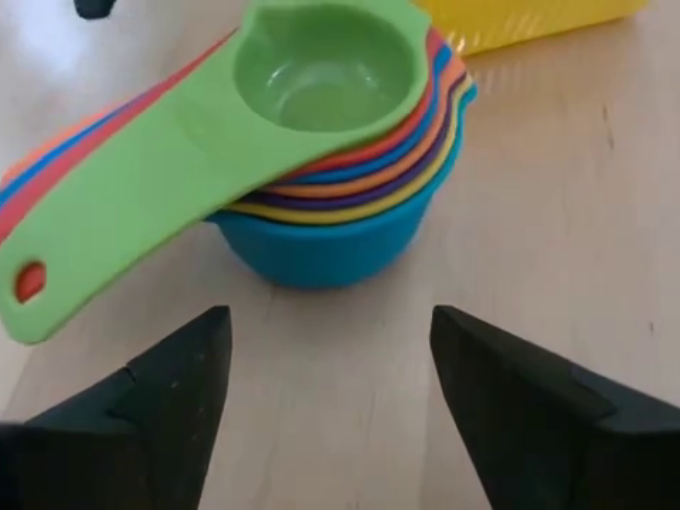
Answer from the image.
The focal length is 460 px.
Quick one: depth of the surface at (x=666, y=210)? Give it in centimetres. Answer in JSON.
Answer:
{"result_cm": 19.0}
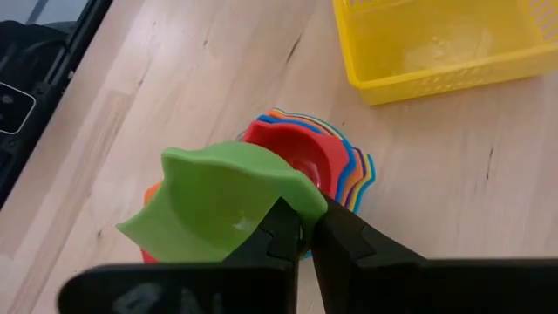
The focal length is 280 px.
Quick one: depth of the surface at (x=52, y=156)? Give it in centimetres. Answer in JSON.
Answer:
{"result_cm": 27.9}
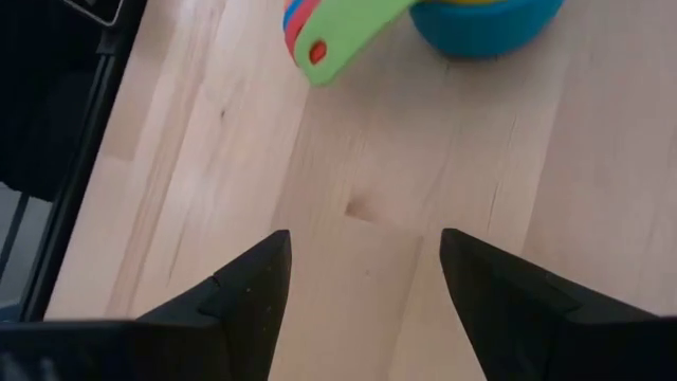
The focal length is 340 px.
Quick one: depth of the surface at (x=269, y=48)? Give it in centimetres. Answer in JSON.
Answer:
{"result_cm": 24.2}
